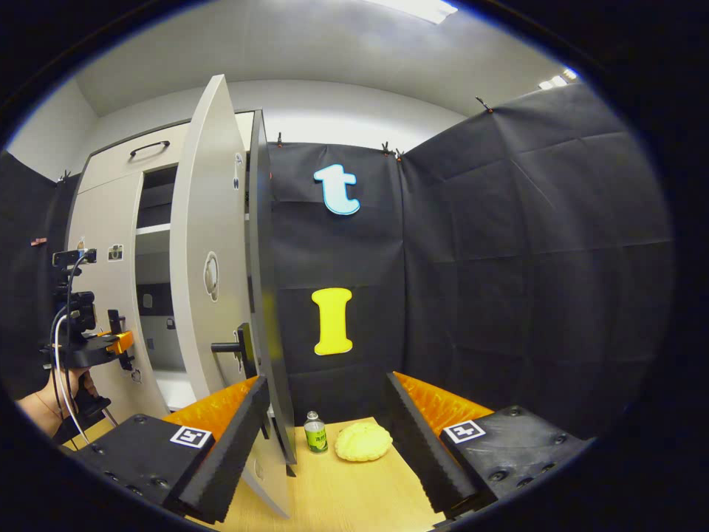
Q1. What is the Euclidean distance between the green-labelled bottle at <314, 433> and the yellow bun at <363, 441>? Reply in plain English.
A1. Looks like 2.6 inches.

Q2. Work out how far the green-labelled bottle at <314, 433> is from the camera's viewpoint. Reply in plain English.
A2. Its depth is about 9.3 inches.

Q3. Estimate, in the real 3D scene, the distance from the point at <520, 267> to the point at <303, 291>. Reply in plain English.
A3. Best guess: 15.9 inches.

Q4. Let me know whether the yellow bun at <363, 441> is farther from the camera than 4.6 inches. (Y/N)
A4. Y.

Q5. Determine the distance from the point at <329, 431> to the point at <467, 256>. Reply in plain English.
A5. Roughly 16.8 inches in a straight line.

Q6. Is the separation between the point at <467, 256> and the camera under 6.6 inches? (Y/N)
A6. N.

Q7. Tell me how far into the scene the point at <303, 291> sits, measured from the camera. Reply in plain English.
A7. Depth: 18.0 inches.

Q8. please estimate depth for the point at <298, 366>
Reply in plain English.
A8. 17.1 inches or so.

